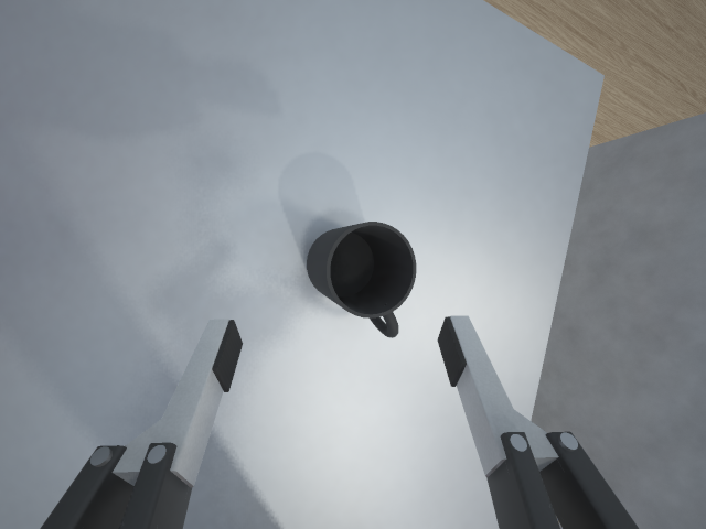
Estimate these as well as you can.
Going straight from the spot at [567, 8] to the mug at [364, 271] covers 195.7 cm.
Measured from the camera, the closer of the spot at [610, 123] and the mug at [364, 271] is the mug at [364, 271].
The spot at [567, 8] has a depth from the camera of 144.2 cm.
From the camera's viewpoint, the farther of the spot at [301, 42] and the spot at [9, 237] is the spot at [301, 42].
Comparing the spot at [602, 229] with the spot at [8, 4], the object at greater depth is the spot at [602, 229].
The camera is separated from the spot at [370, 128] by 32.4 cm.
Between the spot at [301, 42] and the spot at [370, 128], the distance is 10.4 cm.
